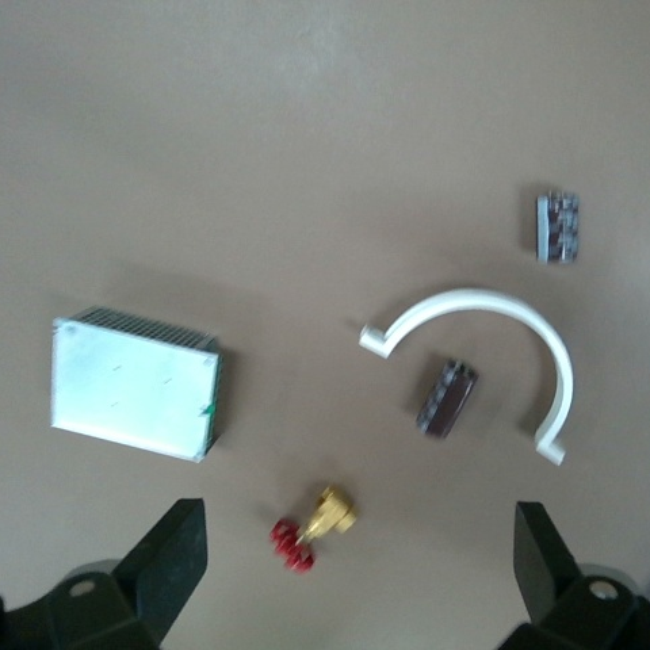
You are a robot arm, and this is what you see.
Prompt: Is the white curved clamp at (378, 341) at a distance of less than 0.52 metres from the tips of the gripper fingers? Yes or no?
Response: yes

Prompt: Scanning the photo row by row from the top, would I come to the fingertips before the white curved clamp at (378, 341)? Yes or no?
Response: no

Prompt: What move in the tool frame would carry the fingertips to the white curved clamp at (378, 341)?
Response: 0.002 metres to the left, 0.032 metres up, 0.252 metres forward

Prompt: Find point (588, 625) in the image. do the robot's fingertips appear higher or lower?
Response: higher

